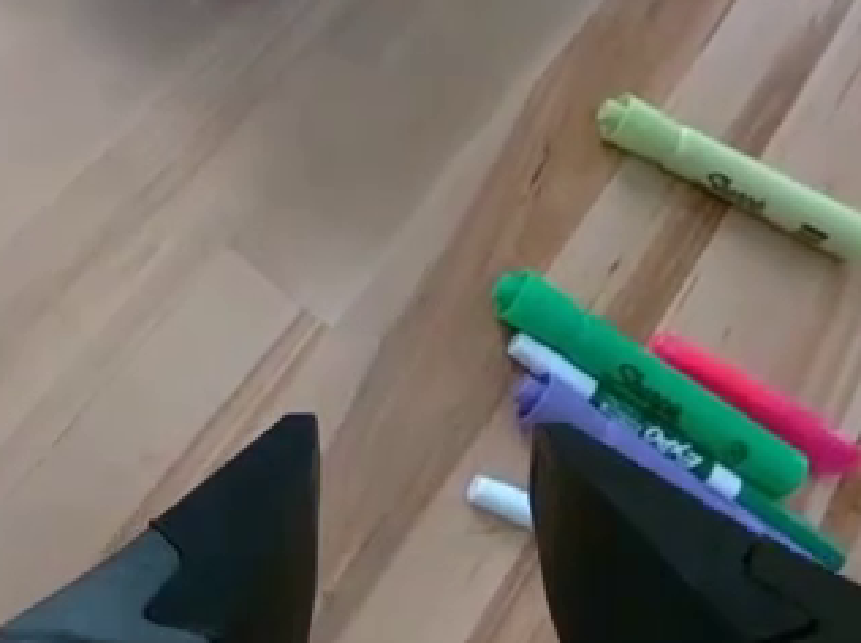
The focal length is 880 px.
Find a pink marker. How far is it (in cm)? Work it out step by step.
Location: (775, 411)
Opposite edges: (668, 335), (854, 471)
Size in pixels = √((854 − 668)² + (471 − 335)²) = 230 px
Physical size ≈ 8.4 cm
Distance = focal length × physical size ÷ size in pixels = 880 × 8.4 ÷ 230 = 32.1 cm
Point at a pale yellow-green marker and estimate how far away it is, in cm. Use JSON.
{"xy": [636, 126], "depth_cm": 31.9}
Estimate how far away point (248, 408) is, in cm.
26.0
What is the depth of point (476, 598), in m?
0.265
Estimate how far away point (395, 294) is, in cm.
28.5
